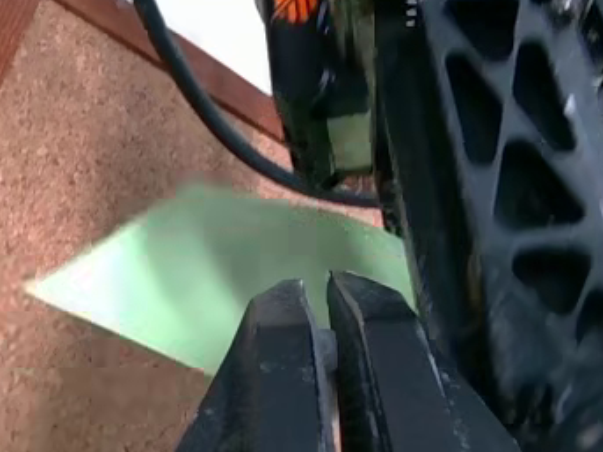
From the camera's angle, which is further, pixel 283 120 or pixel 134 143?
pixel 134 143

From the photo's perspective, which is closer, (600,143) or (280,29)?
(600,143)

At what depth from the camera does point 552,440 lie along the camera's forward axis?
2.97 inches

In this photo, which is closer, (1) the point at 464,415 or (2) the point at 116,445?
(1) the point at 464,415

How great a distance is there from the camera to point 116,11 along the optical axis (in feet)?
0.728

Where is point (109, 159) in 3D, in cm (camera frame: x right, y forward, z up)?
(-5.6, 19.9, 1.9)

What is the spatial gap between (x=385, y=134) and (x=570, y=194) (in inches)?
1.05

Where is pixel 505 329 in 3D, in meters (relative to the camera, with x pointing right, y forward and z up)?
(0.022, 0.076, -0.011)

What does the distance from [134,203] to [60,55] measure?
0.050 metres

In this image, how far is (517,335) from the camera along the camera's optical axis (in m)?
0.076

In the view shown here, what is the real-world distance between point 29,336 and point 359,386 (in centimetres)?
11.5

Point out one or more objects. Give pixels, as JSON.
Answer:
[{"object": "green note", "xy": [208, 266]}]

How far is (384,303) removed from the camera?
0.081 metres

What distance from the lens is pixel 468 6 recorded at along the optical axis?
95 mm

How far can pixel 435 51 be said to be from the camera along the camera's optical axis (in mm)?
91

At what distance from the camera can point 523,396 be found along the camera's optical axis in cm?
7.5

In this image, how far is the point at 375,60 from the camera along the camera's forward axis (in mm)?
97

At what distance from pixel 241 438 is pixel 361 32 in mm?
60
